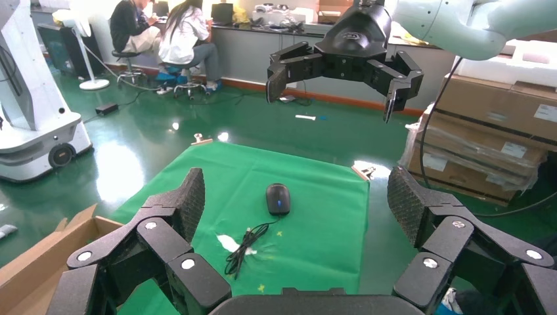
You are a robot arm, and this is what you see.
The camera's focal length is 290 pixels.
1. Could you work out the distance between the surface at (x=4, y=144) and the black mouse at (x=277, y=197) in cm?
189
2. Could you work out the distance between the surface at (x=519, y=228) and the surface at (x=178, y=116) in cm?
261
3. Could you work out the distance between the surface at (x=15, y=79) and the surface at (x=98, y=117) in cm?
95
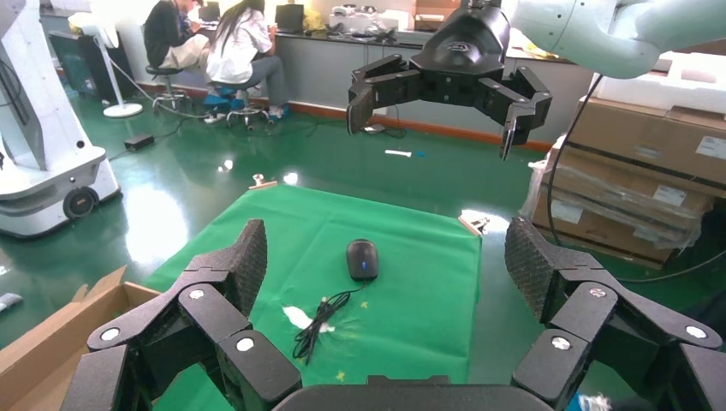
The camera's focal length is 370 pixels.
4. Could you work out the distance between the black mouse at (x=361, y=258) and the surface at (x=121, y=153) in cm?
259
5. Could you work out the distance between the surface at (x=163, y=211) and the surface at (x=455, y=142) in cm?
207
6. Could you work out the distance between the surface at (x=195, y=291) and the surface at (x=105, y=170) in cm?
241
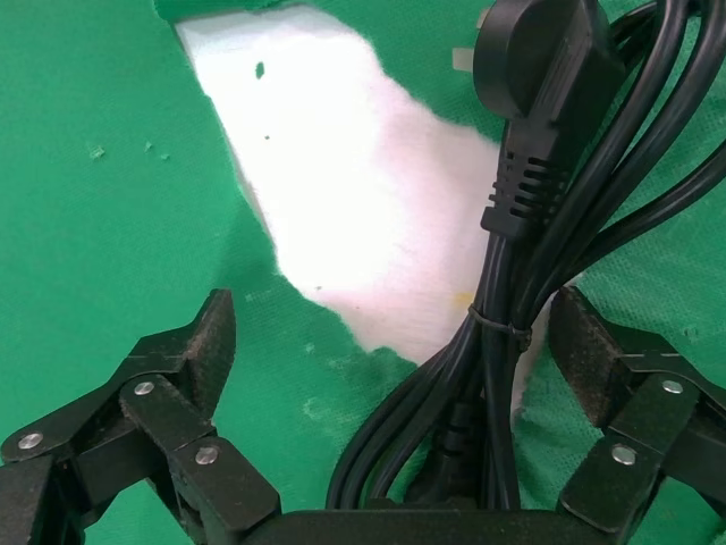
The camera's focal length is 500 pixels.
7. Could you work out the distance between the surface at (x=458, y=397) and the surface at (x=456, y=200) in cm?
6
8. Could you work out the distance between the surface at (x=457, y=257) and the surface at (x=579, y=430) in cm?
6
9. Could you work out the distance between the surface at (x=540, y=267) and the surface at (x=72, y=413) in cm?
11
